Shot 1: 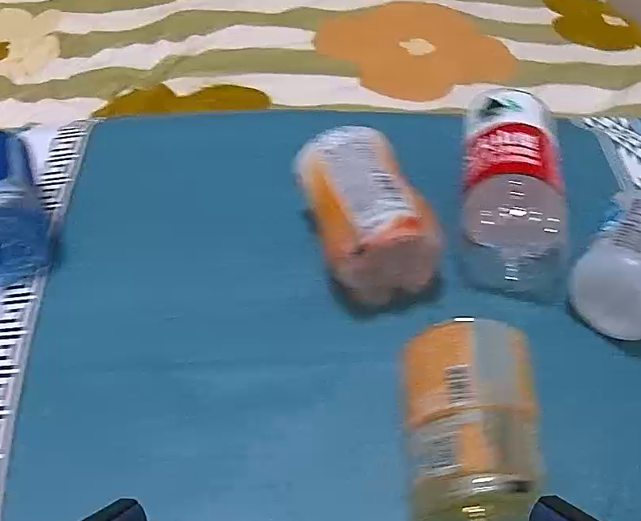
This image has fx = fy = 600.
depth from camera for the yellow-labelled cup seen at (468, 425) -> about 8.4 inches
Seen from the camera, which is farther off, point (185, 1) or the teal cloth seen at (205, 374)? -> point (185, 1)
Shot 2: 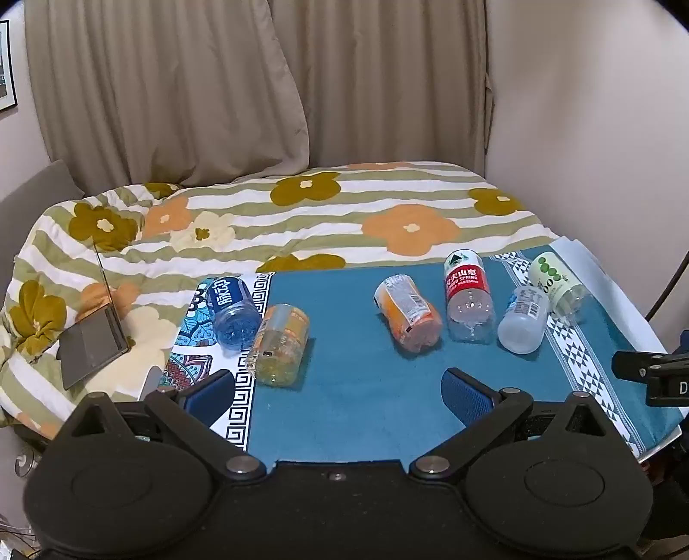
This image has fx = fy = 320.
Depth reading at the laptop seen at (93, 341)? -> about 25.7 inches
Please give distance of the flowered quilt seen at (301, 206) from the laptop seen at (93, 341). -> about 30.4 inches
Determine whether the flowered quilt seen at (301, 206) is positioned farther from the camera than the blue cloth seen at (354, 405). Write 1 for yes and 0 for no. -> 1
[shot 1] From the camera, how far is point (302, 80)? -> about 30.1 inches
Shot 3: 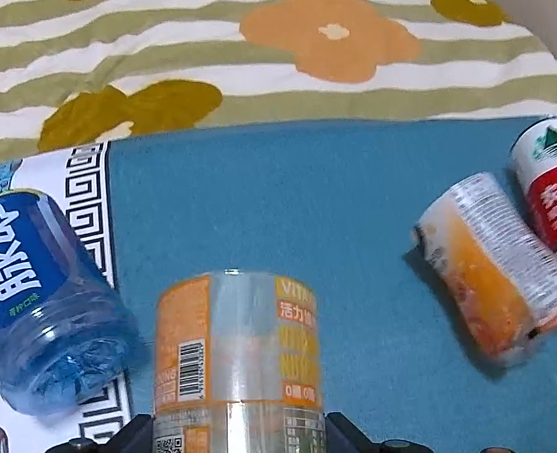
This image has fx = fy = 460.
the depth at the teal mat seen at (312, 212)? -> about 10.3 inches
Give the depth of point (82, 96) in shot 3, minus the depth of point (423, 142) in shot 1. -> 6.8 inches
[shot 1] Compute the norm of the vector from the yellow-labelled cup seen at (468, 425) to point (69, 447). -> about 7.4 inches
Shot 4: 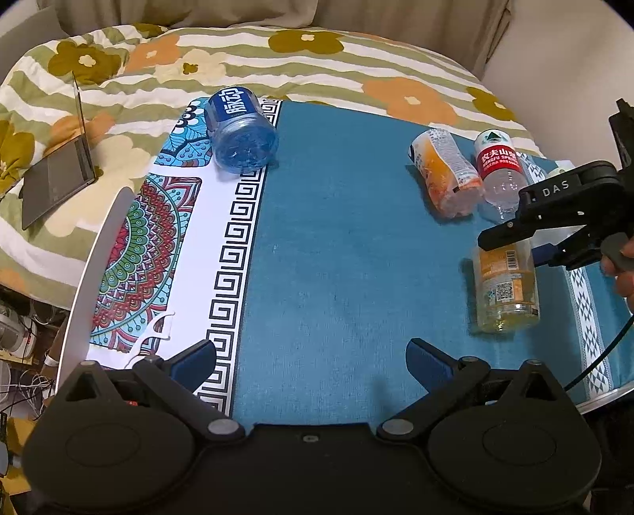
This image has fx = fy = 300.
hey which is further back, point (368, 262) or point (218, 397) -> point (368, 262)
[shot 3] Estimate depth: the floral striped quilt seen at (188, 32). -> about 26.2 inches
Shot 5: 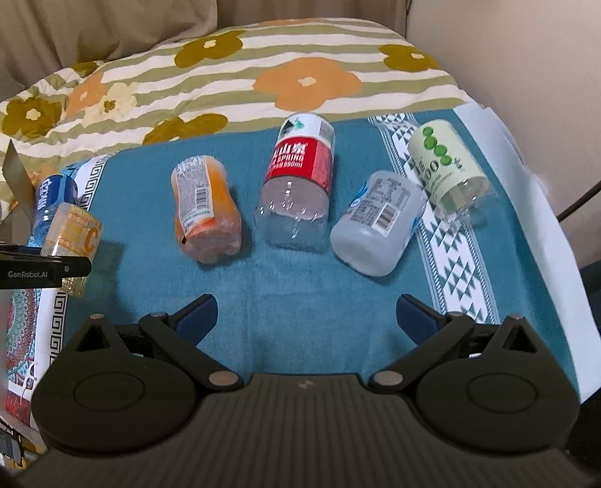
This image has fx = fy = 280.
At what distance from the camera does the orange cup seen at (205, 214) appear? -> about 8.1 inches
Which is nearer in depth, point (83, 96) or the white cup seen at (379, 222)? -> the white cup seen at (379, 222)
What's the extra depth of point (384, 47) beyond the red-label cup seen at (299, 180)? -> about 22.6 inches
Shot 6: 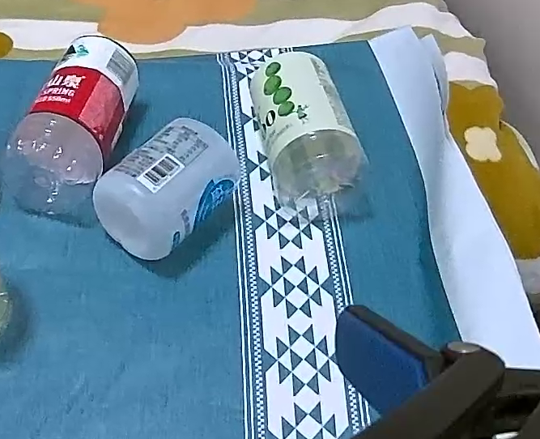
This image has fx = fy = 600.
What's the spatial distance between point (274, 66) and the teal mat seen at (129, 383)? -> about 9.1 inches
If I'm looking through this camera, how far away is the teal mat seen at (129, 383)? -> about 12.3 inches
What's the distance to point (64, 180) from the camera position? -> about 14.0 inches
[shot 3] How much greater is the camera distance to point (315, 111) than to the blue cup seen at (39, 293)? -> about 17.2 inches
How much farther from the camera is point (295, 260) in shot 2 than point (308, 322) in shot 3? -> 27.9 inches
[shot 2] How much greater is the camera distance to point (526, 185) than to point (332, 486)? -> about 41.0 inches
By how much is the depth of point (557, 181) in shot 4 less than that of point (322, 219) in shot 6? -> 10.6 inches
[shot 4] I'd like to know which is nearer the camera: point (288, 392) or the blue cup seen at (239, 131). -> point (288, 392)
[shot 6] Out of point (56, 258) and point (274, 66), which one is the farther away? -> point (274, 66)
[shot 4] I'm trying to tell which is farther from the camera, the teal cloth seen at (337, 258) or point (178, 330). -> the teal cloth seen at (337, 258)
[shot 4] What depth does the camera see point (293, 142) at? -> about 12.2 inches
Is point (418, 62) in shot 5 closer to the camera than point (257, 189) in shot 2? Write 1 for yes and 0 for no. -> 1
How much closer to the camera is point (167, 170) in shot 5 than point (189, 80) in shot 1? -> 18.1 inches
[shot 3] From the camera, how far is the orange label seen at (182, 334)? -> about 5.2 inches
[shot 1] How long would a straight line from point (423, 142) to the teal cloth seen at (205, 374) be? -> about 8.8 inches
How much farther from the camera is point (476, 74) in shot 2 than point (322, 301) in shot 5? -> 34.4 inches
